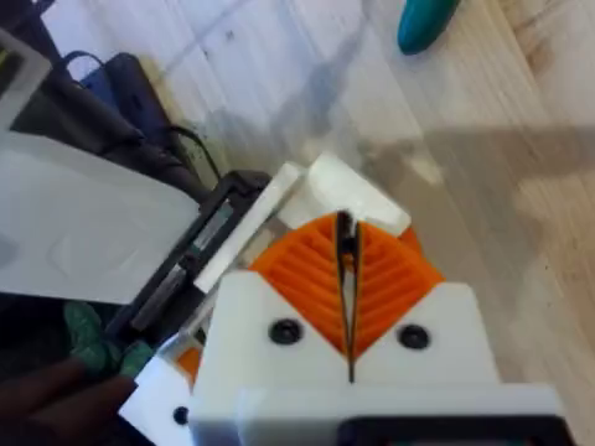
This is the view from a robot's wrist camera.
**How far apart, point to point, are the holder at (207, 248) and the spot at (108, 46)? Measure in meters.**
~0.316 metres

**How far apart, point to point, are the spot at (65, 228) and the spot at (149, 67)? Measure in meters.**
~0.298 metres

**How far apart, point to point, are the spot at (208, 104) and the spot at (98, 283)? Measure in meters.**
~0.258 metres

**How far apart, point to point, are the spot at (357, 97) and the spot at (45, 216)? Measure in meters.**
~0.265 metres

